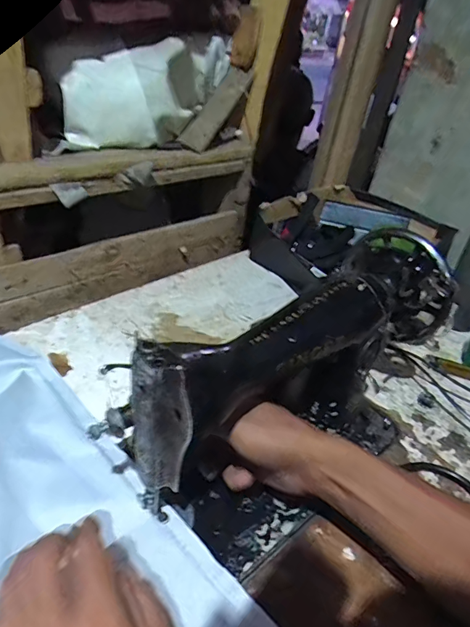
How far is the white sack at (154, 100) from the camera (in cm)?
77.0
